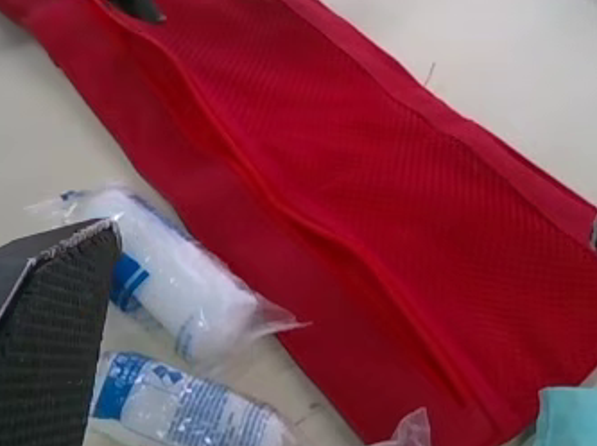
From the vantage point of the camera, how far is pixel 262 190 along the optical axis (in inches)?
12.91

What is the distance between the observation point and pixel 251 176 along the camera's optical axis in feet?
1.094

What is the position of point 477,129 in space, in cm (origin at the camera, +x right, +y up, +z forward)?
(9.5, 5.0, 37.6)

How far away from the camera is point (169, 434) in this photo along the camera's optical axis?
0.235m

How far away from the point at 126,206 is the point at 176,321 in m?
0.057

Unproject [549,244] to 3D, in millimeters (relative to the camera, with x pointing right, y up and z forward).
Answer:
(116, -10, 327)

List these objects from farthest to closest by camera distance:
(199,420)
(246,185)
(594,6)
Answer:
1. (594,6)
2. (246,185)
3. (199,420)

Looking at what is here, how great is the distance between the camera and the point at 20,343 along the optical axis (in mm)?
69

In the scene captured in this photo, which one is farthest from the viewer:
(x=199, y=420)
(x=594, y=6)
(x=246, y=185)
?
(x=594, y=6)

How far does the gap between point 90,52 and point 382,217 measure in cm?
19.4

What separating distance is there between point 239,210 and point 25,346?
0.252 meters

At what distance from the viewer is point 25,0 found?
42.1 cm

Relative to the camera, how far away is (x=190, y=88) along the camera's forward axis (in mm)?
370

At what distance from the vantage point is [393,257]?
1.019 ft

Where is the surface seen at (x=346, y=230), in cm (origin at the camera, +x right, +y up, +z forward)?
(2.1, -0.3, 31.9)

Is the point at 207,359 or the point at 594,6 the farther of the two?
the point at 594,6

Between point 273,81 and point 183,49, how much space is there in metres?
0.057

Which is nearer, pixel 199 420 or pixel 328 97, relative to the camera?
pixel 199 420

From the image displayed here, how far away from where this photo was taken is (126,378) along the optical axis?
0.783 feet

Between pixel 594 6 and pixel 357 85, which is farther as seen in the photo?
pixel 594 6

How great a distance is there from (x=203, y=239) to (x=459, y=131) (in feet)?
0.496

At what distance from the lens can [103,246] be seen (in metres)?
0.099

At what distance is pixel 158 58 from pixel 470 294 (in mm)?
211
